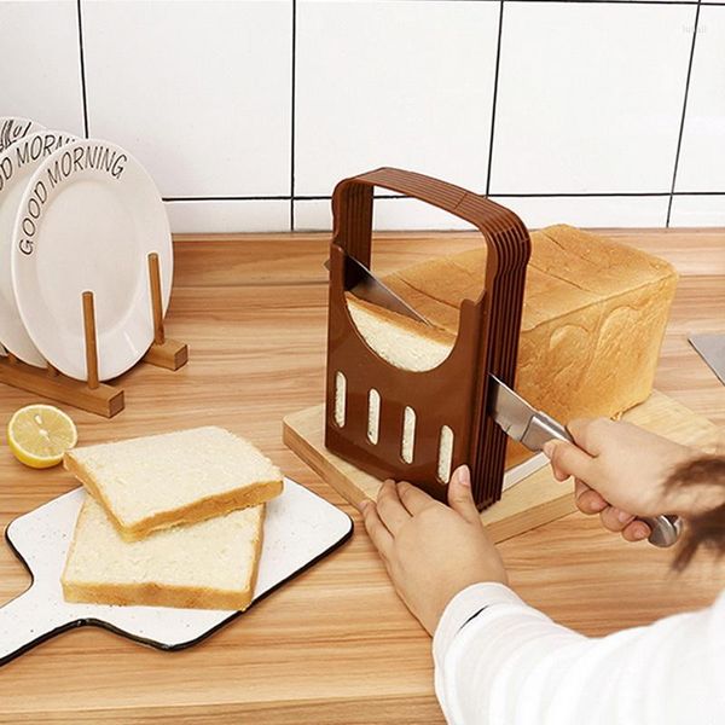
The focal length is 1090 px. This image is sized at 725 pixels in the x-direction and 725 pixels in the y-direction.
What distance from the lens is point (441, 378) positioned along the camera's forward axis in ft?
2.90

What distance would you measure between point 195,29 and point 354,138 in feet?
0.76

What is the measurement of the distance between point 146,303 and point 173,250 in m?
0.16

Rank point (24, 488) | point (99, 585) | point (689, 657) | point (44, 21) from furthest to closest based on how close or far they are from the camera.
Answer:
point (44, 21)
point (24, 488)
point (99, 585)
point (689, 657)

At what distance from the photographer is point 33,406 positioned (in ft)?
3.34

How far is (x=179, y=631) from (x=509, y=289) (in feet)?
1.19

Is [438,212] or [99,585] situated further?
[438,212]

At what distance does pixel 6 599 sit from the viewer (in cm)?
83

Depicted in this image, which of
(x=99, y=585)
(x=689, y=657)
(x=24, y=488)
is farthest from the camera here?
(x=24, y=488)

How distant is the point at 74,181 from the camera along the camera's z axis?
1095 mm

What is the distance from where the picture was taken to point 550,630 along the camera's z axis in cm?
73

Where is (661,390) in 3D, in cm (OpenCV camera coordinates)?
(32, 3, 117)

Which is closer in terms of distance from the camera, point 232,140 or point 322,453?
point 322,453

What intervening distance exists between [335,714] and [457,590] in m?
0.13

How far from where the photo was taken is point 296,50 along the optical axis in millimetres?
1311

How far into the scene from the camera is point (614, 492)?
0.82 metres

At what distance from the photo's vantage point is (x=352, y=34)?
4.31 ft

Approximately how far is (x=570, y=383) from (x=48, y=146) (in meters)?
0.58

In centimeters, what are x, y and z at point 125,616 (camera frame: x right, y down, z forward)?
(-18, 19, 81)

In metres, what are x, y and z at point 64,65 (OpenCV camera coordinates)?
(-0.35, -0.35, 1.28)

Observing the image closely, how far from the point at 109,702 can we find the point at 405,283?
1.52 feet

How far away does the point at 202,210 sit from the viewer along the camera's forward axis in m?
1.37

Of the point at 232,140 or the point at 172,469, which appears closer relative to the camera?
the point at 172,469
